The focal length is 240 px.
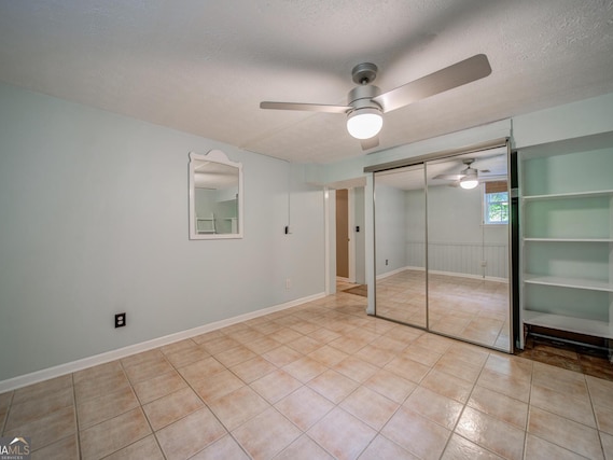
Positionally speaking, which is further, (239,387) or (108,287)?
(108,287)

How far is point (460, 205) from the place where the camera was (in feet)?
11.2

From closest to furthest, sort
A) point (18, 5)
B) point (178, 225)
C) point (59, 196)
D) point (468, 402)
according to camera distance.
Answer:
point (18, 5), point (468, 402), point (59, 196), point (178, 225)

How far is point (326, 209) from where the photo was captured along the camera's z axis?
4.37 metres

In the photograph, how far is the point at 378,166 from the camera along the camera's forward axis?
3.26 meters

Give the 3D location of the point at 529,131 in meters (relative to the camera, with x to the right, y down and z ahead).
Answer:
(2.13, -0.94, 2.29)

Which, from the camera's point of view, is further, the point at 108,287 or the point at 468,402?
the point at 108,287

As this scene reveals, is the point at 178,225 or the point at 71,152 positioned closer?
the point at 71,152

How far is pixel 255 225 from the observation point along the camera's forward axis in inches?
135

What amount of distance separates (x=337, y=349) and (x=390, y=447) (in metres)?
1.12

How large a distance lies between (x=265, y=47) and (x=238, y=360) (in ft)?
8.21

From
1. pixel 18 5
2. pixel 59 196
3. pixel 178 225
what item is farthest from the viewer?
pixel 178 225

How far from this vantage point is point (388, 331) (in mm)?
2891

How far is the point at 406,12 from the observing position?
1183 millimetres

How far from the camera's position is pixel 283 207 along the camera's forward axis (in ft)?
12.3

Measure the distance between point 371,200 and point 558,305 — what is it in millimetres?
2340

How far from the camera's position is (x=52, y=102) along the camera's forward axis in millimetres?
2010

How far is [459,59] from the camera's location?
1534 mm

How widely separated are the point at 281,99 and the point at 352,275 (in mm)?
4173

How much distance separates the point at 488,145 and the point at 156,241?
11.7 ft

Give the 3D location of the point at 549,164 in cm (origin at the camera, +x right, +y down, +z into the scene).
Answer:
(260, -70, 256)

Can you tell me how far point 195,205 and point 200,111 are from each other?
105cm

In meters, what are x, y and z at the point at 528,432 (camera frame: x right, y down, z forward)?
(1.33, 1.21, 1.44)
